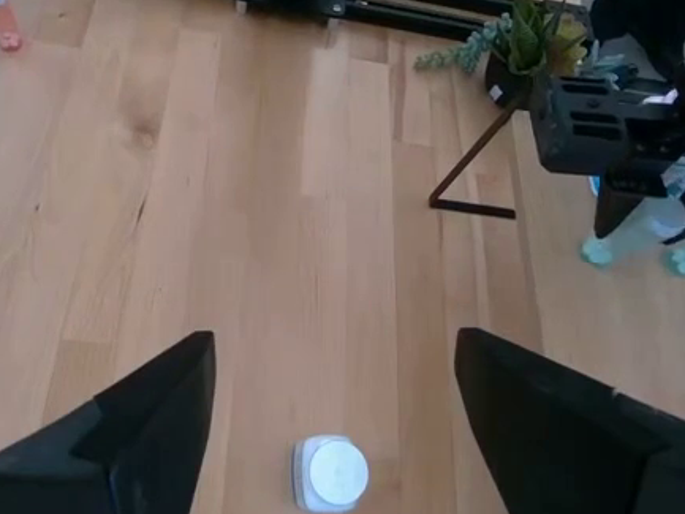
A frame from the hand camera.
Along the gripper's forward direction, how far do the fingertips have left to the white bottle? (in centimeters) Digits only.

16.1

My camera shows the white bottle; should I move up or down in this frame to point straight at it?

down

